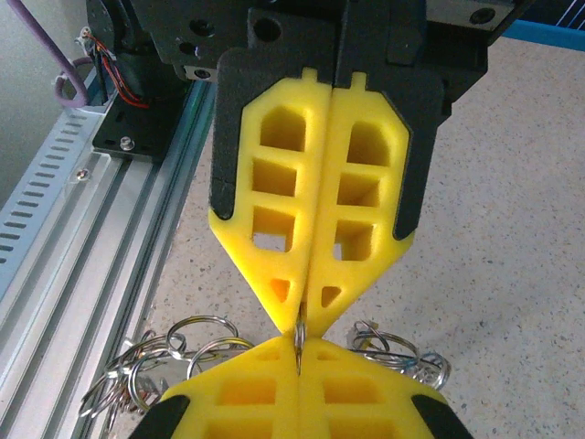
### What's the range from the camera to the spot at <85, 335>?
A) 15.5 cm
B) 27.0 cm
B

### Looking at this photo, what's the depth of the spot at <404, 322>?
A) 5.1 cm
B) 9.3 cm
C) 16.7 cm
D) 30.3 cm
D

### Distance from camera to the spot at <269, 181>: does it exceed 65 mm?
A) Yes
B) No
A

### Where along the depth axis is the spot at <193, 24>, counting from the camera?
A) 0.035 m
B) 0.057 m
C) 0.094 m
C

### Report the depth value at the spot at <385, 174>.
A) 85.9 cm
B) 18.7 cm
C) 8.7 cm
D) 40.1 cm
C

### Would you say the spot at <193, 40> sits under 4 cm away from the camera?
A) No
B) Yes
A

